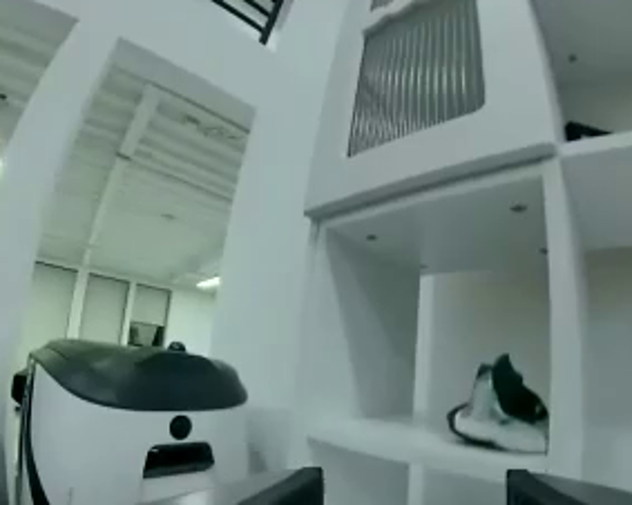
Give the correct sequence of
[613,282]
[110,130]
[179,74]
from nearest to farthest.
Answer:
[613,282] < [179,74] < [110,130]

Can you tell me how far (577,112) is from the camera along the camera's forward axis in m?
0.44

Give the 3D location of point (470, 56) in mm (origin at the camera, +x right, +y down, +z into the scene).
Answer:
(154, -220, 325)

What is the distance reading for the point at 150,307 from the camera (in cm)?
556.9

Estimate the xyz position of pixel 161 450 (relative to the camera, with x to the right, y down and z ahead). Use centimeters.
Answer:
(-34.8, 40.0, 64.4)

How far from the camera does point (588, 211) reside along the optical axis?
28.3 centimetres

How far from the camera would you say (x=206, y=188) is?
9.490 ft

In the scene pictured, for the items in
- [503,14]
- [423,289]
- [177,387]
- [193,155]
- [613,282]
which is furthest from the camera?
[193,155]

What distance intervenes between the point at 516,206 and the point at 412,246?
161 millimetres

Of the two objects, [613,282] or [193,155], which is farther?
[193,155]

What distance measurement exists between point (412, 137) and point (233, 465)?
0.82 meters

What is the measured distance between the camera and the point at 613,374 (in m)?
0.33

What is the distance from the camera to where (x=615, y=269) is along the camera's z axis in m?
0.37

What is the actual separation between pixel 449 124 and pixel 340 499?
0.45 meters

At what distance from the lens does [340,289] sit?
421mm

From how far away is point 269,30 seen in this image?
216.6 centimetres

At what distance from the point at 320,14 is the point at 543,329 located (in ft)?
6.05

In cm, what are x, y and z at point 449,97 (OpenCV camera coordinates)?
(13.2, -16.7, 32.6)

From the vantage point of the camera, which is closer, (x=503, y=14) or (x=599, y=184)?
(x=599, y=184)

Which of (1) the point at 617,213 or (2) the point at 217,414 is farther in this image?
(2) the point at 217,414

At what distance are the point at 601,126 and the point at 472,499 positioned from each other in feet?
2.18

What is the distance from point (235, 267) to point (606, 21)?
1.37 meters

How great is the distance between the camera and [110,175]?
272.6cm
